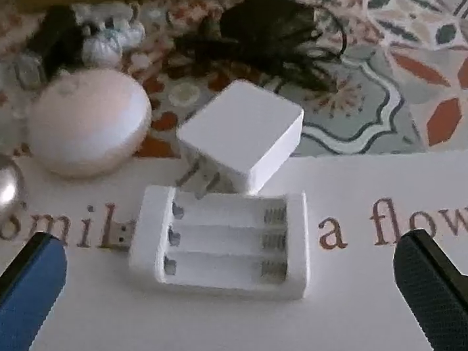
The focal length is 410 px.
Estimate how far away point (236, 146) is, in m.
0.186
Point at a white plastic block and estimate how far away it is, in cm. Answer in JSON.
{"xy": [246, 133], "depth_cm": 19.1}
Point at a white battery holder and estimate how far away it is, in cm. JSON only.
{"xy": [213, 243], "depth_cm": 17.0}
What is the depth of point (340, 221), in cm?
18.2
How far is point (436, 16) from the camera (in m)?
0.313
